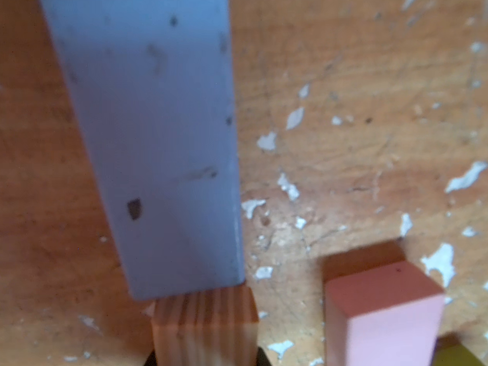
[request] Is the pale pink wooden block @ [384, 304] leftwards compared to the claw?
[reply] nope
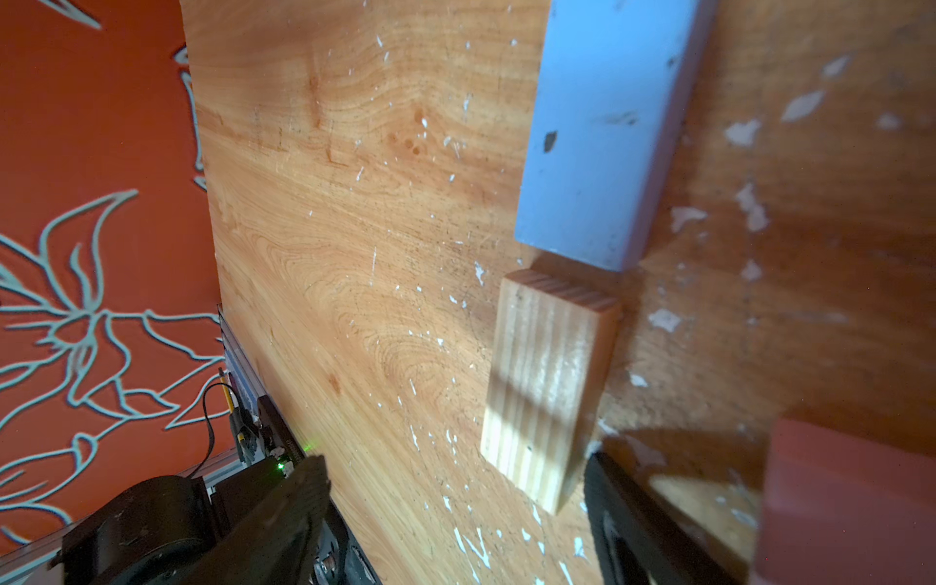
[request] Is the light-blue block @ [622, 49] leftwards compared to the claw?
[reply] nope
